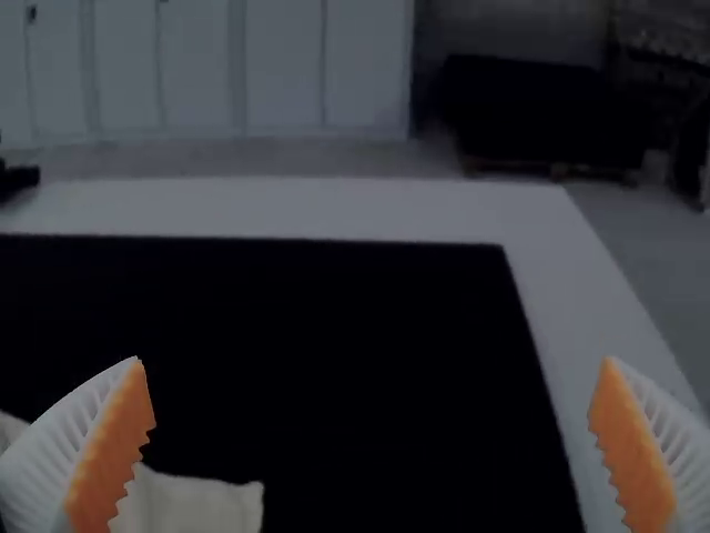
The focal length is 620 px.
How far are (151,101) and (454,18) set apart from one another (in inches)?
78.89

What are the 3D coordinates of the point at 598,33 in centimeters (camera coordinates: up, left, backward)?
(166.5, -160.7, -358.4)

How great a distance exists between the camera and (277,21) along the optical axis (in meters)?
3.201

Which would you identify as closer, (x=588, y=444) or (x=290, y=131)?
(x=588, y=444)

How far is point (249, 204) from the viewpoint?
98.1cm

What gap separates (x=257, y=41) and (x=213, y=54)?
283 mm

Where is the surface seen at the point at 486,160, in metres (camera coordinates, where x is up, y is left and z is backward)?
(0.626, -0.658, -3.178)

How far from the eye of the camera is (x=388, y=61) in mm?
3304

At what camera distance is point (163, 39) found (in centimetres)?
326.2

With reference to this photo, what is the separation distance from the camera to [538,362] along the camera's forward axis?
619mm

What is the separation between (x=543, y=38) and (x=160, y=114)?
2.534m

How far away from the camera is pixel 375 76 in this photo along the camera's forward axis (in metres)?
3.358

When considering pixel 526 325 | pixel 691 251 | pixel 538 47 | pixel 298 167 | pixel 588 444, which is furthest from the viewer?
pixel 538 47

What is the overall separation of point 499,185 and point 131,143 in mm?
3070

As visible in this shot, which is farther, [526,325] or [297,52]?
[297,52]

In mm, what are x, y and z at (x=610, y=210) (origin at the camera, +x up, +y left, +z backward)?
(332, -1216, -2783)

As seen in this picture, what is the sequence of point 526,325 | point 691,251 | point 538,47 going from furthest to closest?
point 538,47 → point 691,251 → point 526,325

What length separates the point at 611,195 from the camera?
2946 millimetres

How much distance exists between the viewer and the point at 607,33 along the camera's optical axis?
11.729 feet

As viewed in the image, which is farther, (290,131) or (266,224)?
(290,131)

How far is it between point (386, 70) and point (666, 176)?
1.790m

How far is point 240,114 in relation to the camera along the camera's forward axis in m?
3.522

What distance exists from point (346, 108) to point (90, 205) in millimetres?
2663
